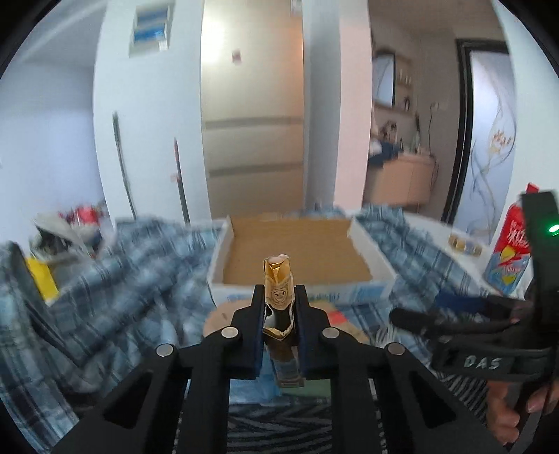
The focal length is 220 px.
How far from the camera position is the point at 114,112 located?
100.6 cm

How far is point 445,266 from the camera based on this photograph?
27.9 centimetres

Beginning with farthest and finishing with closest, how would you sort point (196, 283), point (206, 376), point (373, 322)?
point (196, 283) → point (373, 322) → point (206, 376)

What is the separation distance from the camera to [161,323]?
0.20m

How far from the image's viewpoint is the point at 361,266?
0.33m

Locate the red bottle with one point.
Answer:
(510,251)

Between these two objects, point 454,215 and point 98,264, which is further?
point 454,215

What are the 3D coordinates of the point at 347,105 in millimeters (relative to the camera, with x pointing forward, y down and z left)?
(1058, -773, -406)

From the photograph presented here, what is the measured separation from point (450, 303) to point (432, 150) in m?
2.07

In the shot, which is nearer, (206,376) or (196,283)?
(206,376)

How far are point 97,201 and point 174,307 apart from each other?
11.380ft

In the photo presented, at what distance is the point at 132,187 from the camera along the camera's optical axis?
4.346 ft

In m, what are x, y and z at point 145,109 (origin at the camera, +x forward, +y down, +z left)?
(1.093, -0.881, 0.939)

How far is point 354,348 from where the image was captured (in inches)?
2.53

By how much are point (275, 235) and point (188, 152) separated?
4.206 feet

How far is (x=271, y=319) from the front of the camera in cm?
9.2

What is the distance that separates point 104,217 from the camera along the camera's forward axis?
2.32 m

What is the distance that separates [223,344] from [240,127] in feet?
3.42
